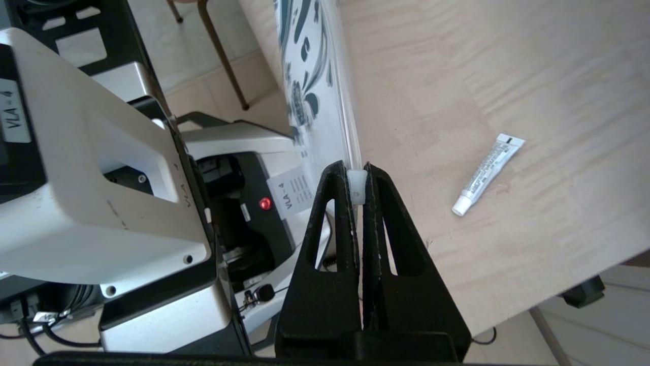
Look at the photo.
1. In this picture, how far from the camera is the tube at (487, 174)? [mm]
It's roughly 240mm from the lens.
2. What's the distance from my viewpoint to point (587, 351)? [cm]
It's roughly 75.1cm from the lens.
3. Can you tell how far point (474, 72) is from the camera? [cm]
It's roughly 26.5cm from the lens.
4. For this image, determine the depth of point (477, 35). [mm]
271mm or so.
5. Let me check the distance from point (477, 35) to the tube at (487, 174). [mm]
That's roughly 120mm.
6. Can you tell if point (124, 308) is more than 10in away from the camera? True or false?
true
